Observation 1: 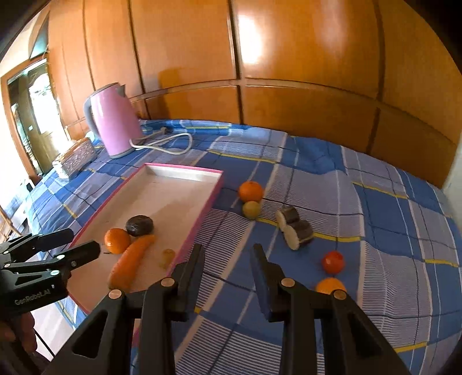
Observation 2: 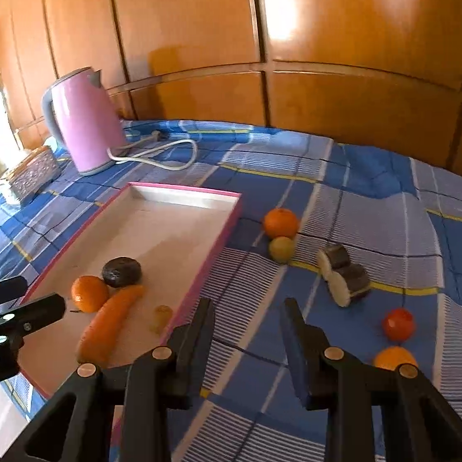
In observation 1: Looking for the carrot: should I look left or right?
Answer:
left
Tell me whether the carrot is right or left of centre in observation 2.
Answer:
left
